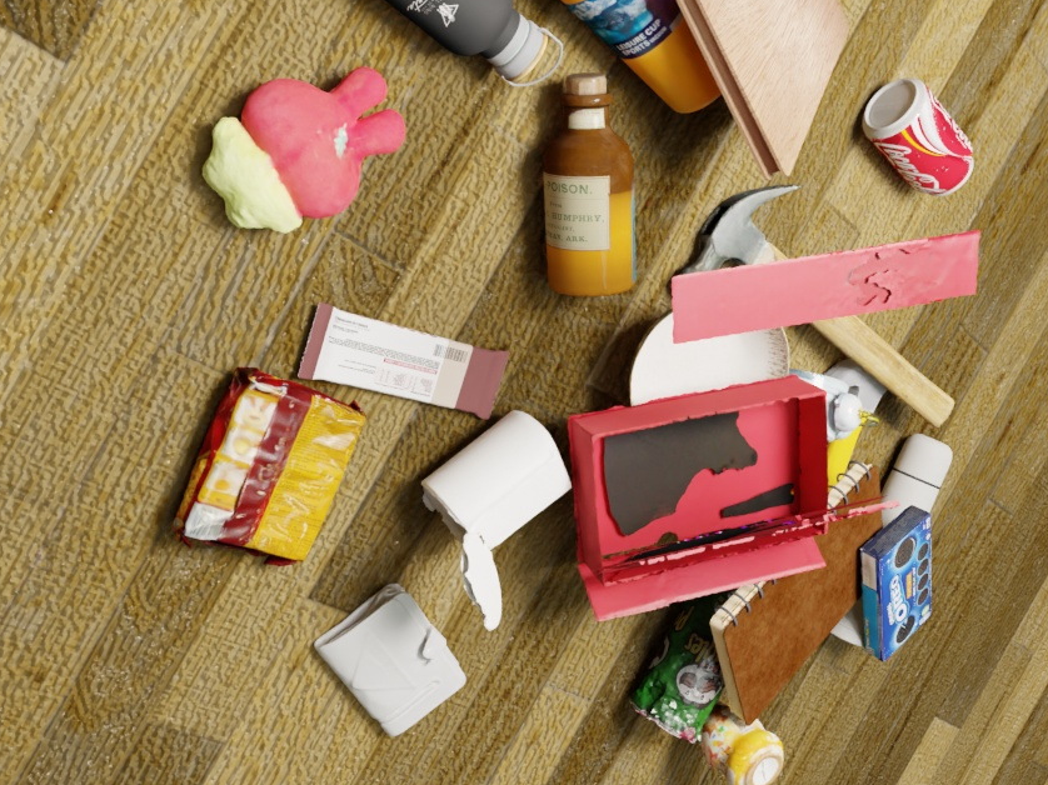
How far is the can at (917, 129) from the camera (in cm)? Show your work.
Endpoints: (878, 89), (960, 188)
True span ~ 11.5 cm
Span in the image = sqrt((960 - 878)**2 + (188 - 89)**2) = 129 px
Focal length ~ 1150 px
Depth = focal length * true span / span in the image = 1150 * 11.5 / 129 = 102.5 cm
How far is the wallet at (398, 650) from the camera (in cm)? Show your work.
Endpoints: (355, 609), (434, 709)
True span ~ 10.1 cm
Span in the image = sqrt((434 - 355)**2 + (709 - 609)**2) = 127 px
Depth = focal length * true span / span in the image = 1150 * 10.1 / 127 = 91.5 cm
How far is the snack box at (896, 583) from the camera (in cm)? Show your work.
Endpoints: (915, 506), (881, 660)
True span ~ 15.6 cm
Span in the image = sqrt((915 - 881)**2 + (660 - 506)**2) = 158 px
Depth = focal length * true span / span in the image = 1150 * 15.6 / 158 = 113.5 cm
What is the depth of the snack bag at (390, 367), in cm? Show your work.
Endpoints: (308, 339), (498, 391)
True span ~ 14.5 cm
Span in the image = sqrt((498 - 308)**2 + (391 - 339)**2) = 197 px
Depth = focal length * true span / span in the image = 1150 * 14.5 / 197 = 84.6 cm
